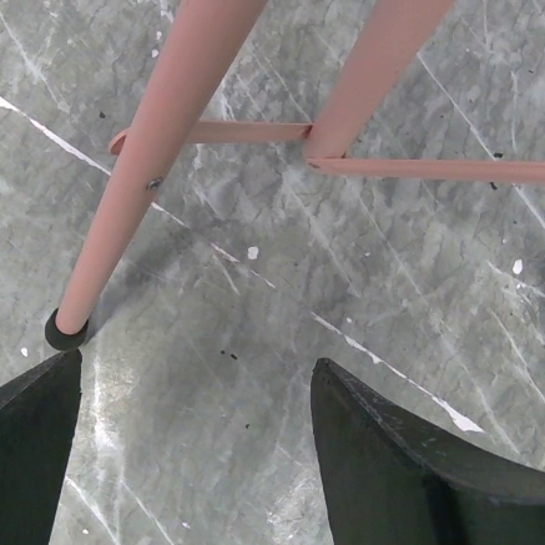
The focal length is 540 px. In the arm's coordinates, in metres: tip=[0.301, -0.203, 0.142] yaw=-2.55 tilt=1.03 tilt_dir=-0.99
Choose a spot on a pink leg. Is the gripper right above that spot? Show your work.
Pink leg: at (212, 25)
Where the gripper would land: (201, 371)
Gap right in the picture ≈ 0.003 m
Gap up in the picture ≈ 0.060 m
Picture right, in the arm's axes = (cos(yaw), sin(yaw)) = (cos(-2.55), sin(-2.55)) = (-0.830, -0.558)
Picture up, in the arm's axes = (-sin(yaw), cos(yaw)) = (0.558, -0.830)
Move = gap right * picture right + gap up * picture up = 0.003 * (-0.830, -0.558) + 0.060 * (0.558, -0.830) = (0.031, -0.051) m
Goal = tip + move = (0.301, -0.203) + (0.031, -0.051) = (0.332, -0.254) m
Distance to move = sqrt(0.031^2 + (-0.051)^2) = 0.060 m
Lined up (within 0.02 m)? 0.060 >= 0.02, so no
